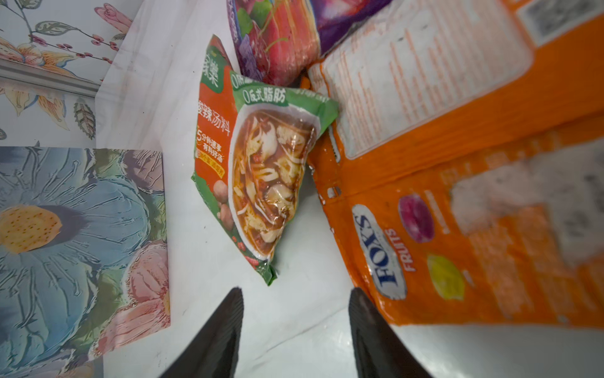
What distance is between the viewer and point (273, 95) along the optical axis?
10.1 centimetres

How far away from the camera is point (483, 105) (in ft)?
0.201

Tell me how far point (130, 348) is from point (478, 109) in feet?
1.765

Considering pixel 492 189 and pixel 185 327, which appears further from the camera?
pixel 185 327

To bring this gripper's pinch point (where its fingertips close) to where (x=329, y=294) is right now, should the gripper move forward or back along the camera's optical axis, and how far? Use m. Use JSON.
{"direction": "forward", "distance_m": 0.031}

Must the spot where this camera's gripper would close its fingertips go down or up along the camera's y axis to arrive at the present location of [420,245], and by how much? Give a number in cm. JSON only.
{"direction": "up", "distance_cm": 2.7}

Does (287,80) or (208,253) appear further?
(208,253)

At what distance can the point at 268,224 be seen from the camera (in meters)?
0.136

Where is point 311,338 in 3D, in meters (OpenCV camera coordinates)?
(0.011, 0.094, 0.133)

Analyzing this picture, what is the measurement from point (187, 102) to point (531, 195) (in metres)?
0.274

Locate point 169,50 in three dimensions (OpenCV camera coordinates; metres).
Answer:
(-0.159, -0.153, 0.270)

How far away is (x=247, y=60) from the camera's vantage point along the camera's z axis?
135mm

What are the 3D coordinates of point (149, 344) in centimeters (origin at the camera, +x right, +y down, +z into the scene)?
(-21.1, 22.7, 30.8)

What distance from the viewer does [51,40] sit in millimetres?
434

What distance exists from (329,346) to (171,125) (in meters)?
0.272

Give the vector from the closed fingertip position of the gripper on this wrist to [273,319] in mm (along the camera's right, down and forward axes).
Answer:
(-14, 46, 60)

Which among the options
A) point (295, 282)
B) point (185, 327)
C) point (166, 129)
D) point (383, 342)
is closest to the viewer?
point (383, 342)

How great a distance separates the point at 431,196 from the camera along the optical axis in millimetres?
73

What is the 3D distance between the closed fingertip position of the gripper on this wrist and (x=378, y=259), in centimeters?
4.3

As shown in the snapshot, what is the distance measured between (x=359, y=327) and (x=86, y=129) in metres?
0.789

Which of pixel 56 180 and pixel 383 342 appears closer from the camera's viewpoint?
pixel 383 342

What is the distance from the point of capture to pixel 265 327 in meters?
0.160

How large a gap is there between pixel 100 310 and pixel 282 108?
25.9 centimetres

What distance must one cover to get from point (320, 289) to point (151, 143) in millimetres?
304

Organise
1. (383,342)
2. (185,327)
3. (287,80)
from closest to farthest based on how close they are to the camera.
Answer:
(383,342) < (287,80) < (185,327)

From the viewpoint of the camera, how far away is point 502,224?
64 millimetres

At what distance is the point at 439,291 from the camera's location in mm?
81
